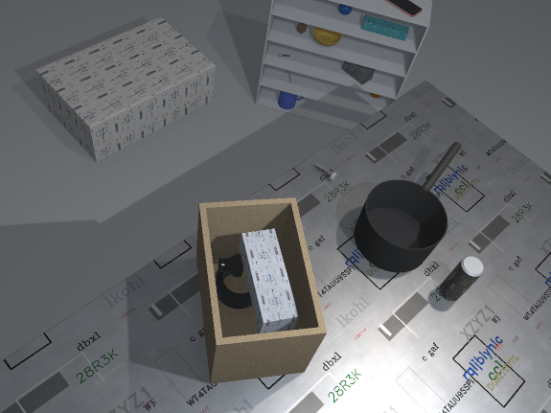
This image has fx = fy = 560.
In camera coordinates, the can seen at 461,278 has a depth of 1.25 m.
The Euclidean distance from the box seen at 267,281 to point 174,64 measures 1.70 m.
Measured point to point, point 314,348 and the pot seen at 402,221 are 0.51 m apart.
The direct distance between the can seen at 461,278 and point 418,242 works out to 0.18 m.
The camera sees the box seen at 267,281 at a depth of 1.09 m.
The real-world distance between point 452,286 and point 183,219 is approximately 1.33 m.
